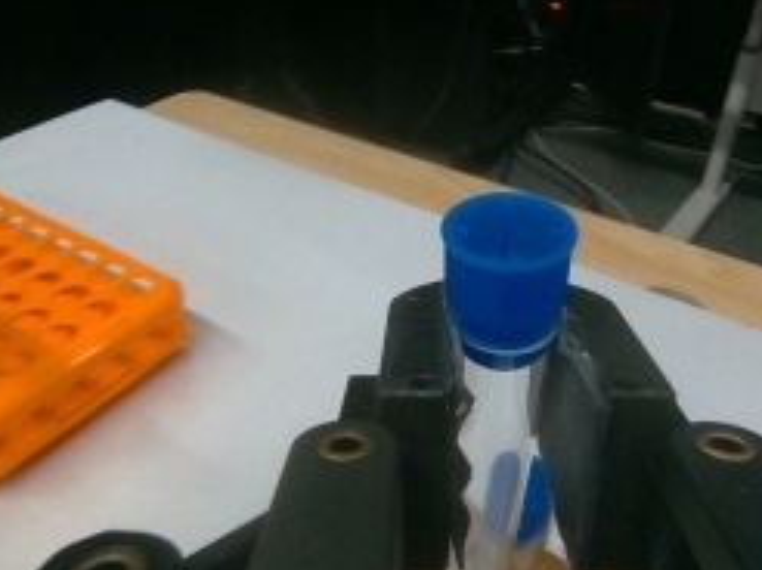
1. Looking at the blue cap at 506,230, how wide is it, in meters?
0.014 meters
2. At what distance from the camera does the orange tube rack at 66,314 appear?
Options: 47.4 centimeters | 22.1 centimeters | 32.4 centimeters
32.4 centimeters
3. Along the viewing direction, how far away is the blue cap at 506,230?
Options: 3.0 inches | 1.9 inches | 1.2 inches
3.0 inches
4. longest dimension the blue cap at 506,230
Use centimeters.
2.1 centimeters
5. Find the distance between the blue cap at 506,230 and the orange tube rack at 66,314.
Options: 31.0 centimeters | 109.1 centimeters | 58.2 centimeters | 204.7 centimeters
31.0 centimeters
